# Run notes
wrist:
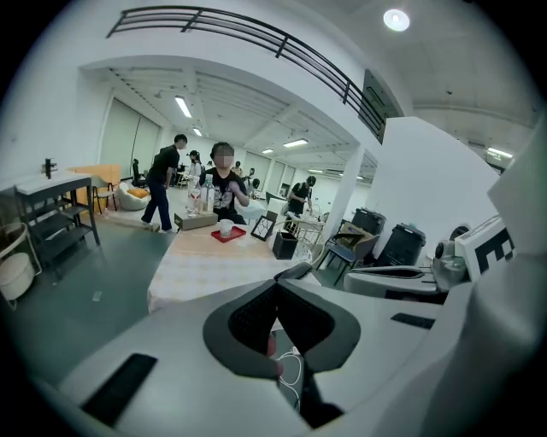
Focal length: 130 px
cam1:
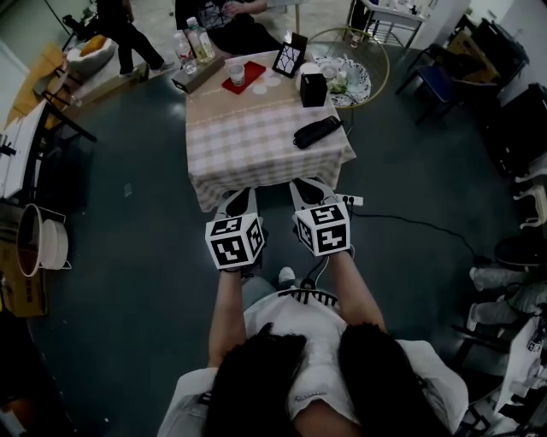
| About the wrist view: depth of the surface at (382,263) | 1.7 m |
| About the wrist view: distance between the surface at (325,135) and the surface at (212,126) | 3.8 m |
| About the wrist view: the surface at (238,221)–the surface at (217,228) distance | 0.4 m |
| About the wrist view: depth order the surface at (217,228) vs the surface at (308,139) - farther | the surface at (308,139) |
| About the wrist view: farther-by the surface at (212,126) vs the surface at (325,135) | 0.7 m |
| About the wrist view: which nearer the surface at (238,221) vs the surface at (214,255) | the surface at (214,255) |
